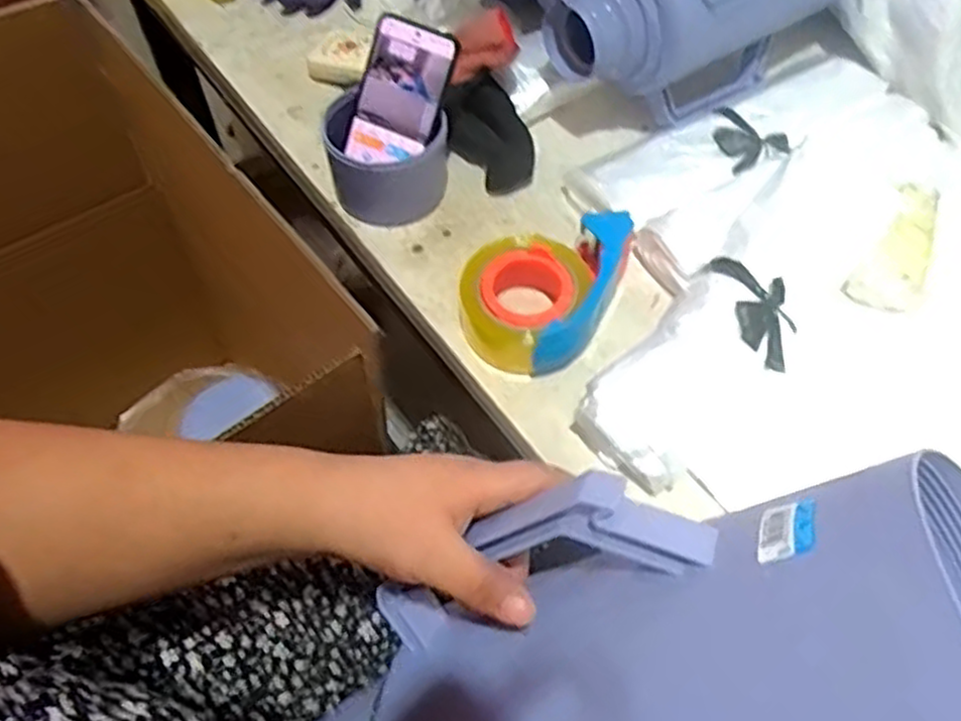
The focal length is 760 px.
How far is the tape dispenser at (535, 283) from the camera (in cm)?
64.1
